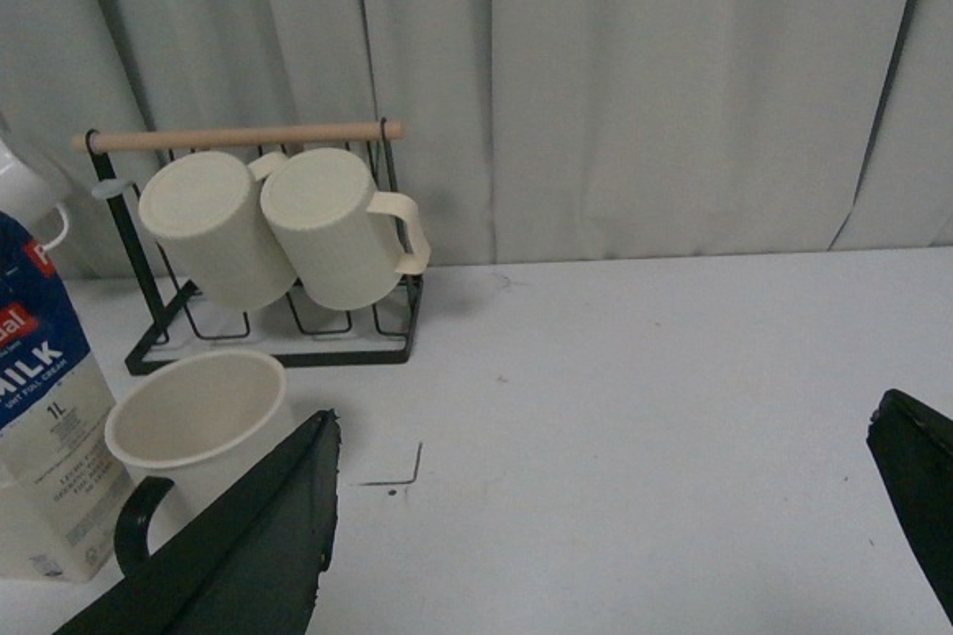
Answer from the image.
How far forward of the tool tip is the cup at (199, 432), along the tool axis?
Approximately 225 millimetres.

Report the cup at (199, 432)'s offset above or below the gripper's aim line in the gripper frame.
Down 225 millimetres.

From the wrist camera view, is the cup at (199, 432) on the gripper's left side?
Yes.

